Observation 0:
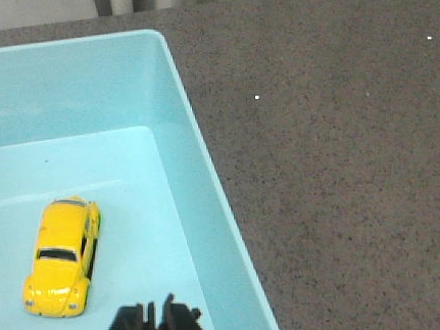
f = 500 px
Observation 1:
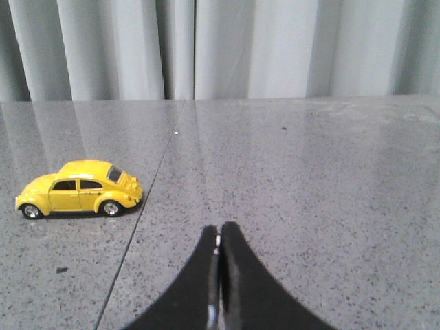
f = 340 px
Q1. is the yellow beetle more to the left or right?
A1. Left.

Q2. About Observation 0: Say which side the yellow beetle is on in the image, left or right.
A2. Left.

